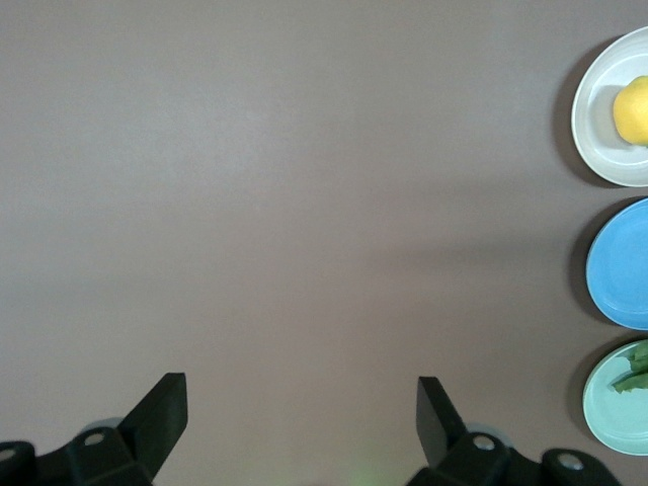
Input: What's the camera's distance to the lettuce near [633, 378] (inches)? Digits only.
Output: 23.2
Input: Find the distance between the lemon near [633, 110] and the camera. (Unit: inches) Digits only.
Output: 18.7
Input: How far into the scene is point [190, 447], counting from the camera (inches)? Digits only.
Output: 26.1
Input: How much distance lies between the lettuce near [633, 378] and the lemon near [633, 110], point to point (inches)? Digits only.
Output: 15.5
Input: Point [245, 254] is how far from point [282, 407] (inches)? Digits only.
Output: 10.3
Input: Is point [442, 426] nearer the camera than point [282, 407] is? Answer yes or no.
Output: yes
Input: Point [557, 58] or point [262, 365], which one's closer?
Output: point [557, 58]
